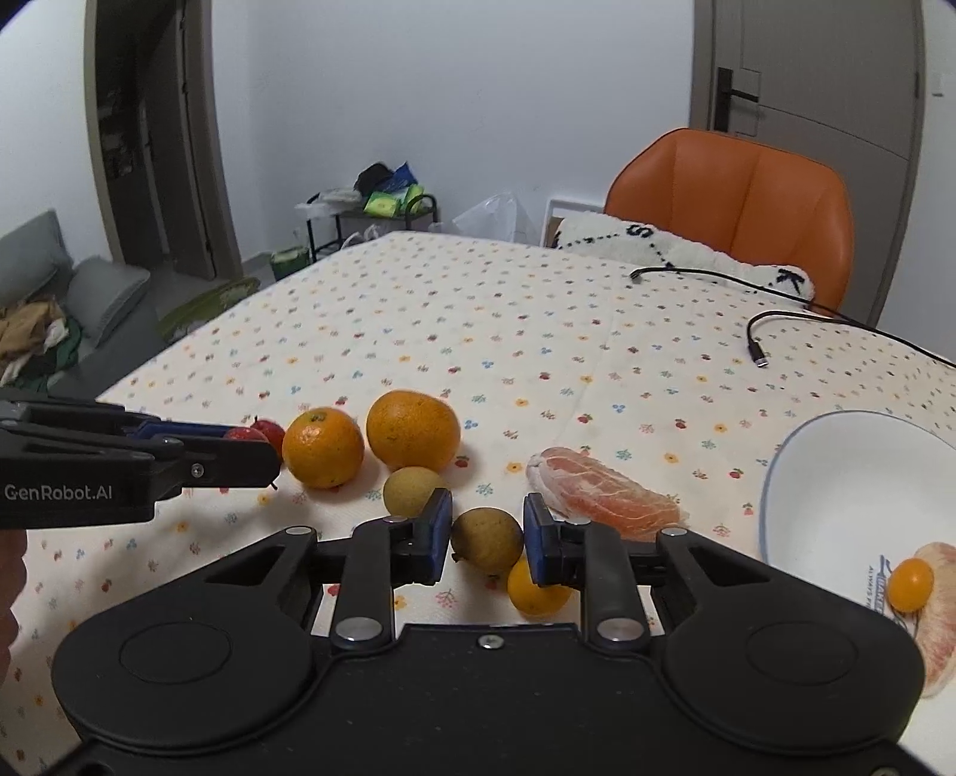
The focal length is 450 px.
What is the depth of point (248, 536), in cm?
17.7
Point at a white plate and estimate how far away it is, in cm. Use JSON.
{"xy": [858, 489], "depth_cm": 17.2}
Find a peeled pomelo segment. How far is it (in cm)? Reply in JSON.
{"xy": [575, 486], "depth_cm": 17.9}
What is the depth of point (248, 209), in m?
2.29
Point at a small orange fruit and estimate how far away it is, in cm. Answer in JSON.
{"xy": [323, 446], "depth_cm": 18.8}
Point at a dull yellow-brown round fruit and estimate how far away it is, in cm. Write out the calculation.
Position in the image: (406, 491)
Opposite edges: (388, 511), (430, 470)
Size in pixels = √((430 - 388)² + (511 - 470)²) = 59 px
Real size ≈ 2.5 cm
Distance from the camera = focal length × real size / size in pixels = 450 × 2.5 / 59 = 19.1 cm
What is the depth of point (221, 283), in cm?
241.6
